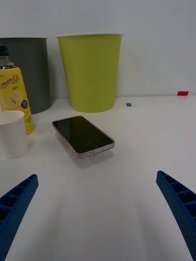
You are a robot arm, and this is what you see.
Looking at the light green bin near (90, 71), how wide is it? No need to be exact. around 17 centimeters
How far does the light green bin near (90, 71) lie from the point of view of this shot? No need to be exact. around 47 centimeters
Give the 3D distance separating the light green bin near (90, 71) and the dark phone near (83, 135). No need to be exact. around 23 centimeters
